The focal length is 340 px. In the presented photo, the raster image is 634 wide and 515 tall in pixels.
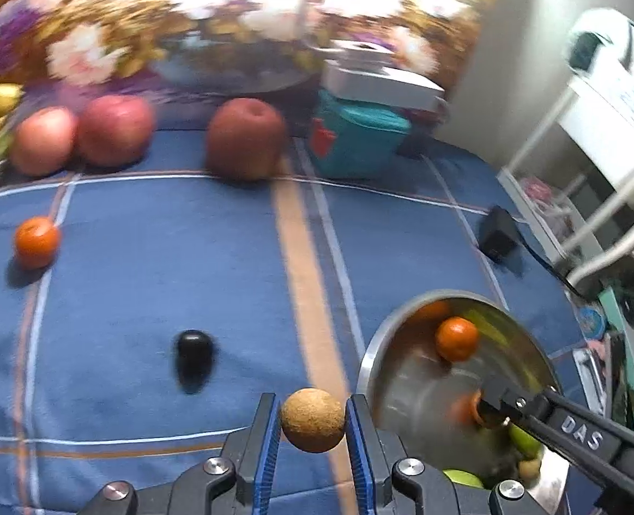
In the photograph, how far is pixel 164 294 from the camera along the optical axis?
21.4cm

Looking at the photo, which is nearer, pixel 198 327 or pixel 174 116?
pixel 198 327

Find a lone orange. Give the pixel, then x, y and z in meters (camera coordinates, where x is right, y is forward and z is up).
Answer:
(37, 241), at (-0.199, 0.179, 0.022)

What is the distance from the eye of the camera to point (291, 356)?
0.216m

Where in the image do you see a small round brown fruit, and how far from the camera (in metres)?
[312, 419], 0.109 metres

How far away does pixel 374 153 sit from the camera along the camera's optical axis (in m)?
0.341

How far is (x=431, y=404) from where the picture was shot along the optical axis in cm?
23.0

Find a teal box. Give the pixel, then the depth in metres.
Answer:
(357, 141), 0.320 metres

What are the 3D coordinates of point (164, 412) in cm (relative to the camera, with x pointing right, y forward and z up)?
(-9.1, 16.8, -8.9)

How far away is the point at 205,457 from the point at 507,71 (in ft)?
2.158

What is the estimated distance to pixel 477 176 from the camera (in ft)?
1.680

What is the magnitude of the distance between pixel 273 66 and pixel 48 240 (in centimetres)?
27.4

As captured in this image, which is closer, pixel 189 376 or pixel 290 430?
pixel 290 430

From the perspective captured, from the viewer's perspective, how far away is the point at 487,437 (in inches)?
8.92

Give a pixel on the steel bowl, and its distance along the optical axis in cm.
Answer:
(379, 366), 20.3 cm

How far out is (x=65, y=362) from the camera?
0.162m

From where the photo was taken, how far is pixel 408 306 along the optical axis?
0.775 feet

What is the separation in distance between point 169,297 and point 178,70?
0.242m

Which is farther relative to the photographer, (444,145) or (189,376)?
(444,145)

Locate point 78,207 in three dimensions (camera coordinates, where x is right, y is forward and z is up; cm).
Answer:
(-20.2, 23.3, 5.2)

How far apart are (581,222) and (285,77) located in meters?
0.789
